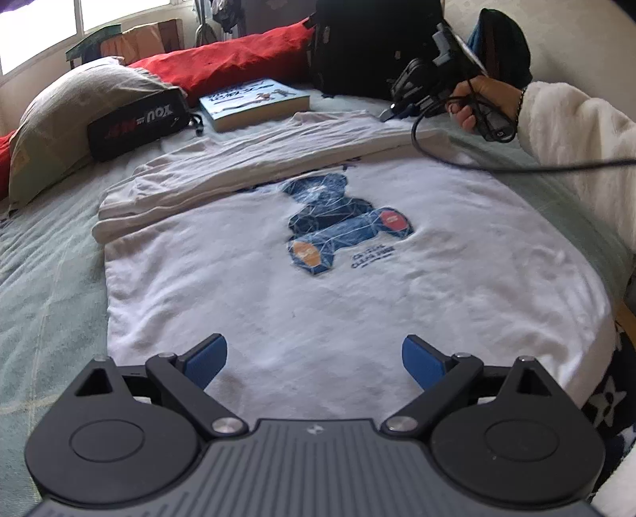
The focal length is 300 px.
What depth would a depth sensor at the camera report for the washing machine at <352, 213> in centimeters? Washing machine not found
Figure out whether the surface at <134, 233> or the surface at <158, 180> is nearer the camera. The surface at <134, 233>
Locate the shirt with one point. <318, 286>
